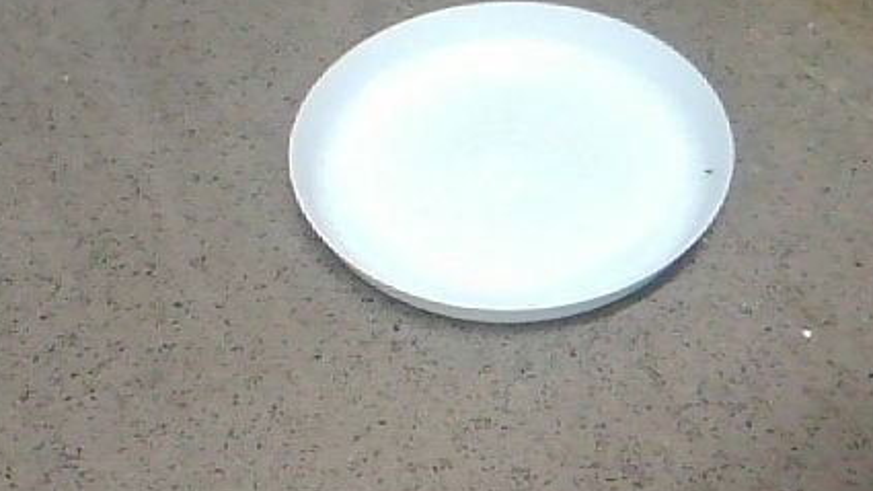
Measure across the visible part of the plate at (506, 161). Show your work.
Actual size ~ 18.0 cm
Opposite edges: (290, 162), (732, 162)
Size in the image = 732 - 290 = 442 px
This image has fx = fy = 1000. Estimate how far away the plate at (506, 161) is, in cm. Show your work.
Distance from the camera = focal length * actual size / size in the image = 1000 * 18.0 / 442 = 40.7 cm
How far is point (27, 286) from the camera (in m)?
0.411
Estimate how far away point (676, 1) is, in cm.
49.2
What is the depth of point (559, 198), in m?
0.417
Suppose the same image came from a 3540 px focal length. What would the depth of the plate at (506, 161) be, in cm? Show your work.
Distance from the camera = focal length * actual size / size in the image = 3540 * 18.0 / 442 = 144.2 cm
